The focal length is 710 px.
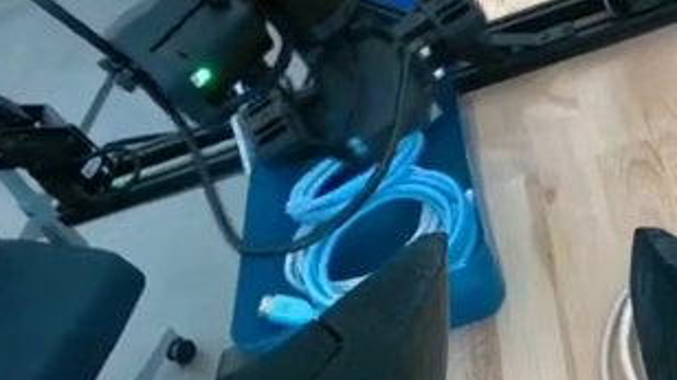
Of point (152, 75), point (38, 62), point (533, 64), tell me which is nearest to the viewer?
point (152, 75)

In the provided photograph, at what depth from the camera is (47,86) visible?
10.841 feet

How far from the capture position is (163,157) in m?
0.811

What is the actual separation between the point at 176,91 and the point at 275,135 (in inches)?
4.16

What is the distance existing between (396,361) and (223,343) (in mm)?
1813

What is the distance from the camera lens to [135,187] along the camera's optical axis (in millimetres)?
798

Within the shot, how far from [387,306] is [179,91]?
327 mm

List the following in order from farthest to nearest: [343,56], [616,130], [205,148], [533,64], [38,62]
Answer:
[38,62] > [205,148] > [533,64] > [616,130] > [343,56]

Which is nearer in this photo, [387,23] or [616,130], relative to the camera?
[387,23]

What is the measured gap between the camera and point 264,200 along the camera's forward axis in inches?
23.60

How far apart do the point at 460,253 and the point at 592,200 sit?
4.51 inches

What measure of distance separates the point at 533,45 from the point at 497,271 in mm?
249

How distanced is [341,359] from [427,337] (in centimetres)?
1.7

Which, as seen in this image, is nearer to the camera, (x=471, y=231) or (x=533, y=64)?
(x=471, y=231)

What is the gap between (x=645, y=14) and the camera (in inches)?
23.21

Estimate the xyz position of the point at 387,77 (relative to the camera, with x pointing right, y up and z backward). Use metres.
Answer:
(0.031, 0.068, -0.429)

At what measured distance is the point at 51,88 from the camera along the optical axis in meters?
3.292

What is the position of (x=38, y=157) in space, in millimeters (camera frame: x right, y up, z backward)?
(-293, 35, -770)

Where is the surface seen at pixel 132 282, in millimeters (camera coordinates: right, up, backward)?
(-340, -154, -1305)

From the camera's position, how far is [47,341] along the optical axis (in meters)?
1.235

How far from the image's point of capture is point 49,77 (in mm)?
3378

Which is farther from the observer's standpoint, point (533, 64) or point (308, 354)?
point (533, 64)

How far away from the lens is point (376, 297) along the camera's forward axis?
0.081 m
